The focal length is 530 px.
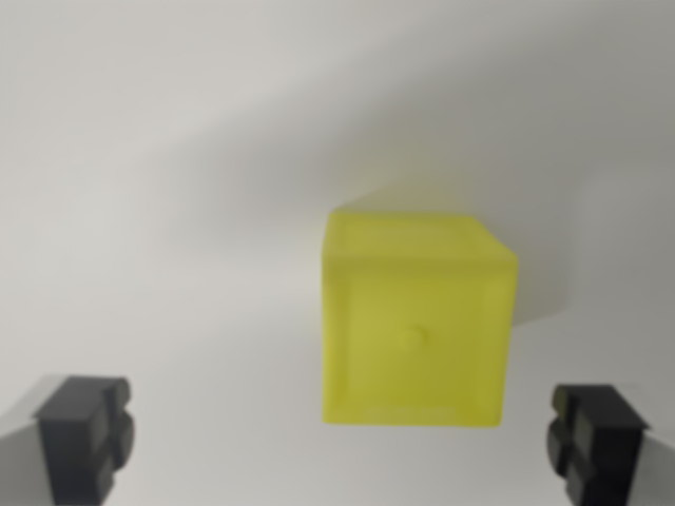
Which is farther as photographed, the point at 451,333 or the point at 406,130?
the point at 406,130

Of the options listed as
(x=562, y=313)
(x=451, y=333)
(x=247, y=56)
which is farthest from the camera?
(x=562, y=313)

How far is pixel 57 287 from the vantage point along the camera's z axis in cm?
20.0

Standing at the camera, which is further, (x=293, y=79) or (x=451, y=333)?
(x=293, y=79)

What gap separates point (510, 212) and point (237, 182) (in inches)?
3.84

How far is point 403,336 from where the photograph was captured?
147mm

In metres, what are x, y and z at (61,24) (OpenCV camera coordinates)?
(-0.092, -0.074, 0.174)

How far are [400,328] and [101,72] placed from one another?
0.423 feet

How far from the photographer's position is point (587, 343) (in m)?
0.20

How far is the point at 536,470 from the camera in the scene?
0.22 meters

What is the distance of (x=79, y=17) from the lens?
0.17 meters

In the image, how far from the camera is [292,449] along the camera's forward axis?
21.9 cm

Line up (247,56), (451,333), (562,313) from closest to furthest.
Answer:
(451,333)
(247,56)
(562,313)

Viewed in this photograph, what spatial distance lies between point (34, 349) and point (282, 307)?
0.10 m

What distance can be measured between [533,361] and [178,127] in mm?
157

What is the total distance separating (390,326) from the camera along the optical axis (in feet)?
0.48

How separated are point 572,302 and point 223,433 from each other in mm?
146

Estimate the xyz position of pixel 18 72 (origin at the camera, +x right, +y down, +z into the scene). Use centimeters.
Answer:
(-10.8, -6.1, 17.8)

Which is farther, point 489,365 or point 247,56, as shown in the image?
point 247,56

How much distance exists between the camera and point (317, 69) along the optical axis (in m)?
0.18

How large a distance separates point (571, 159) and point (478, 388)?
0.288ft

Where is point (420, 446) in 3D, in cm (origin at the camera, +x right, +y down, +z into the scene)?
(3.0, 7.8, 21.8)

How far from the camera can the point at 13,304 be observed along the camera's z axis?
0.20 metres
